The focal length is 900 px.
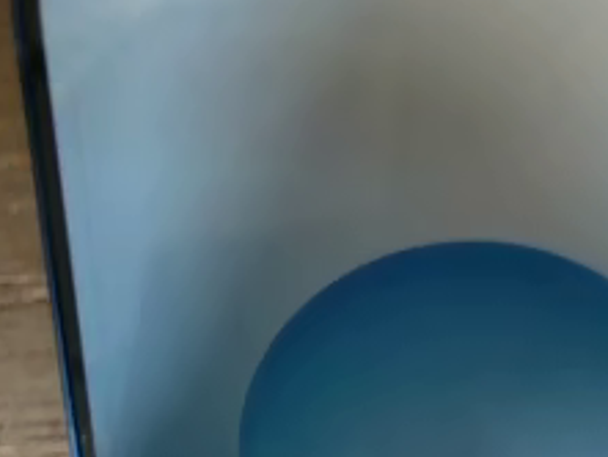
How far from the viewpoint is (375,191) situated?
0.246 feet

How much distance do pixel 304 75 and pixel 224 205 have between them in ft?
0.041

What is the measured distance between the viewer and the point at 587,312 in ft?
0.241

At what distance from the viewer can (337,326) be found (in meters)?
0.078

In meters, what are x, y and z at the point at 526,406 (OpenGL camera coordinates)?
(0.020, -0.016, -0.077)

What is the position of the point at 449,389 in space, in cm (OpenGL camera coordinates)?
(1.3, -1.4, -7.8)

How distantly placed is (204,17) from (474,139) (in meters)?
0.023

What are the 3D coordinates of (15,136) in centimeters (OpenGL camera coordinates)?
(-2.6, 0.8, -9.2)

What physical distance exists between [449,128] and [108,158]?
0.028 m

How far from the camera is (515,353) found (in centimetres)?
7.6

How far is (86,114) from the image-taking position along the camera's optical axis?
78mm

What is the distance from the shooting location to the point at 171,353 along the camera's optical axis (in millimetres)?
81

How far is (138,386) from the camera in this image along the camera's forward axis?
0.268 ft

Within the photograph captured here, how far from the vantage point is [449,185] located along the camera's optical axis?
0.074 meters

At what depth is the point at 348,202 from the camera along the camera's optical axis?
0.248ft

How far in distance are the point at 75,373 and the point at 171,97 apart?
0.026m

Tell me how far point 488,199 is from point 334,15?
19 millimetres
